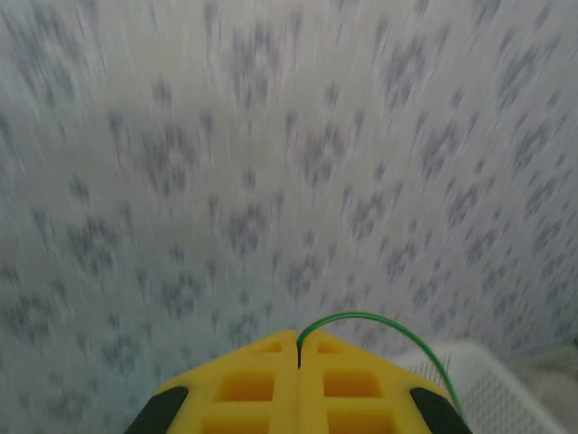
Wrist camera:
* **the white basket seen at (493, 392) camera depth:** 50.5 cm
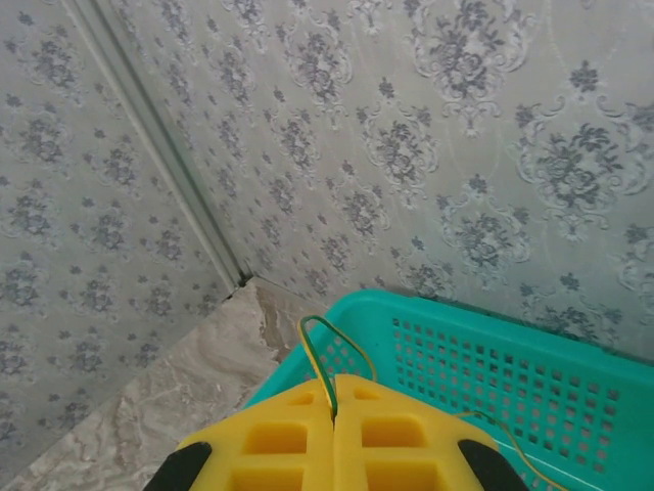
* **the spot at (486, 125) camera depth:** 23.1 cm
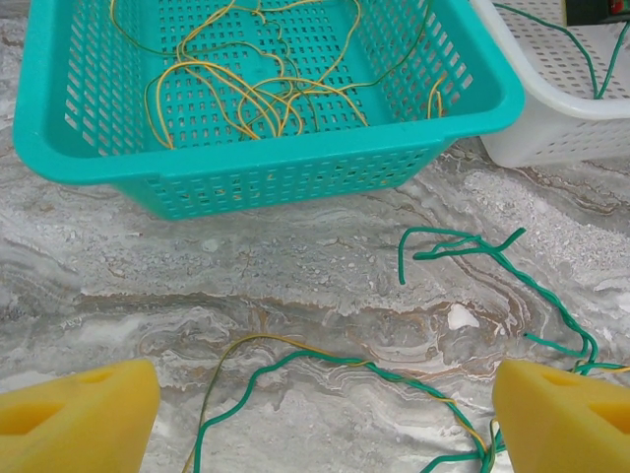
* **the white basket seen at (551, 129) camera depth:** 25.2 cm
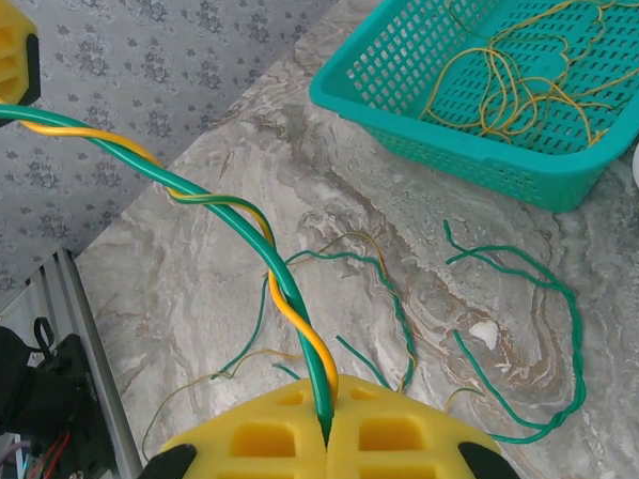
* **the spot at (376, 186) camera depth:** 42.5 cm
